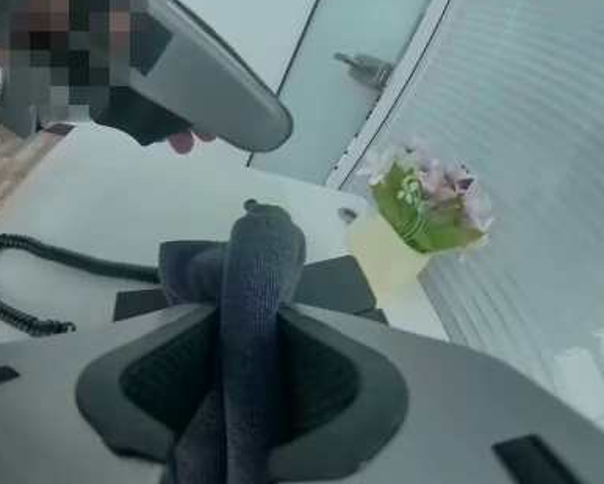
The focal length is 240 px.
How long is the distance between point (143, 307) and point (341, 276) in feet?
0.482

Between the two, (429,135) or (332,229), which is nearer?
(332,229)

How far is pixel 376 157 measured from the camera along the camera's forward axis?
326 mm

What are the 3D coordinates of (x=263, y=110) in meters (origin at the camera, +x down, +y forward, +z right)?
(-0.051, 0.082, -0.013)

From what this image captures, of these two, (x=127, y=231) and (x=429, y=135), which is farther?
(x=429, y=135)

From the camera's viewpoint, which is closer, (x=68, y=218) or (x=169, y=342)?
(x=169, y=342)

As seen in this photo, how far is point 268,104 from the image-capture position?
8.1cm

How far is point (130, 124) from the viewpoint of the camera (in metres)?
0.106

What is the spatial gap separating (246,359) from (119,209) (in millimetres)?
229

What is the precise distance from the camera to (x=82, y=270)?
157mm

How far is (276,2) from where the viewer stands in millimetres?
865

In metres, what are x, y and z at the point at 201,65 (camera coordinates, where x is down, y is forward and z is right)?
(-0.060, 0.061, -0.032)

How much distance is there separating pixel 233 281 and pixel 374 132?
58.0cm

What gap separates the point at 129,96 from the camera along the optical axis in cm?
9.1

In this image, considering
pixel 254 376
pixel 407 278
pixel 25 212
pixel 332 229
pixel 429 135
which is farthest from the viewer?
pixel 429 135

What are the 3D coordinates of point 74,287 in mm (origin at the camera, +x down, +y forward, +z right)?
(51, 146, -185)

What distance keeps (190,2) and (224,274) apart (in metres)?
1.489

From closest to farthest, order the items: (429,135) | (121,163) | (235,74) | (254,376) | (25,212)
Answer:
1. (235,74)
2. (254,376)
3. (25,212)
4. (121,163)
5. (429,135)

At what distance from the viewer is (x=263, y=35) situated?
0.986 metres

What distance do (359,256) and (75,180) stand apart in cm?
40.1

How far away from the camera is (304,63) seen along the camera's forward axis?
101.0cm

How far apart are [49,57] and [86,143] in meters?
0.287

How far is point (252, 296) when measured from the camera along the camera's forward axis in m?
0.099
